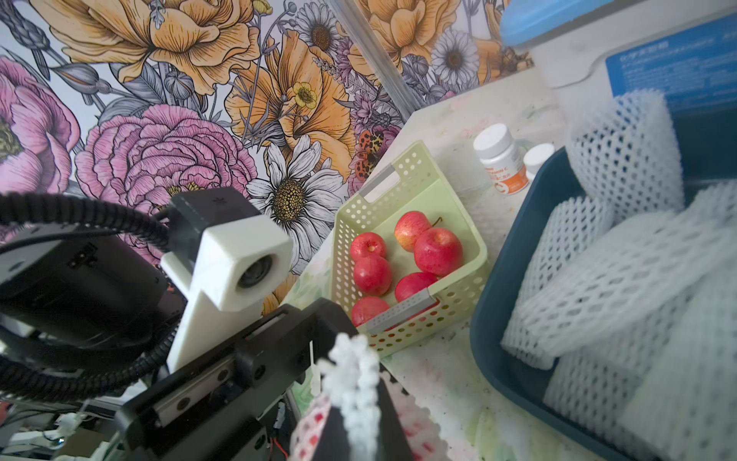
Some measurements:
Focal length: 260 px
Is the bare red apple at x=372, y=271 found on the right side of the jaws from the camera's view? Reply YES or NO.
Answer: YES
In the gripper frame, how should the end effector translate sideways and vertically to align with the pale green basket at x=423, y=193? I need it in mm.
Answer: 113 mm to the right; 55 mm down
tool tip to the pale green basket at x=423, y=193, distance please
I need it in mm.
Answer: 431 mm
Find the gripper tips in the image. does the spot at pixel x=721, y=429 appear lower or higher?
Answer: lower
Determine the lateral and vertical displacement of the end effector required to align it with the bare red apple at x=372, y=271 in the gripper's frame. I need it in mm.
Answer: 13 mm to the right; 119 mm down
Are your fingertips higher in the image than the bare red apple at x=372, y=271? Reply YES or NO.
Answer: NO
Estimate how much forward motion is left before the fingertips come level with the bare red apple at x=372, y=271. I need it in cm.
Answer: 26 cm
